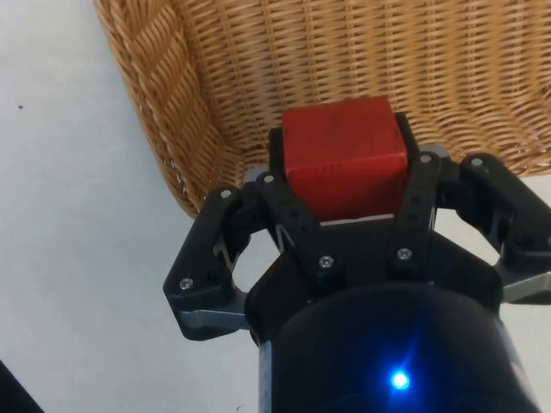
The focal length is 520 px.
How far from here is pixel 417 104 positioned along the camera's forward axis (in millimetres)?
370

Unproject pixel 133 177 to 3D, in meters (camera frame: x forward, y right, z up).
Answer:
(0.417, -0.115, 0.030)

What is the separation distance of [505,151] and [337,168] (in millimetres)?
210

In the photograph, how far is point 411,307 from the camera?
11.4 centimetres

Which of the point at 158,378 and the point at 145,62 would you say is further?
the point at 158,378

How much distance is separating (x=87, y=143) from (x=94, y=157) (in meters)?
0.01

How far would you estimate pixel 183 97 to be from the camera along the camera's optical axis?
0.34m

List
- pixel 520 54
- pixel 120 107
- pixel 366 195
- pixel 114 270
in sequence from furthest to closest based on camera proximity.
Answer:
pixel 114 270 → pixel 120 107 → pixel 520 54 → pixel 366 195

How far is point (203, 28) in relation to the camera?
333 millimetres

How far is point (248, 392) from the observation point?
1.973ft

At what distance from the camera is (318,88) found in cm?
35.8

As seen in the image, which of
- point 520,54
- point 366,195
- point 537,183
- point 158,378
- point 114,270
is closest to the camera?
point 366,195

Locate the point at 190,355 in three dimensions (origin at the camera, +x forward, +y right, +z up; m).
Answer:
(0.557, -0.092, -0.148)

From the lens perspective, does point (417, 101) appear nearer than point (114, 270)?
Yes

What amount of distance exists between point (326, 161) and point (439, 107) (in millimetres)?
220

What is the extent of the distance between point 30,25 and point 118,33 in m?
0.10

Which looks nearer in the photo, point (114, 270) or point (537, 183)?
point (537, 183)

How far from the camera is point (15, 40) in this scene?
0.35m

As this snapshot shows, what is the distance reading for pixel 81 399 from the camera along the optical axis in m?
0.60

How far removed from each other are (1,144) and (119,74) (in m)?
0.11

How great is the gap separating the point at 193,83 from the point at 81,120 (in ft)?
0.32

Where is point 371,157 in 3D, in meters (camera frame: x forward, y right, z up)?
(0.180, 0.032, 0.020)

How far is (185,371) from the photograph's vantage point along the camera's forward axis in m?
0.57
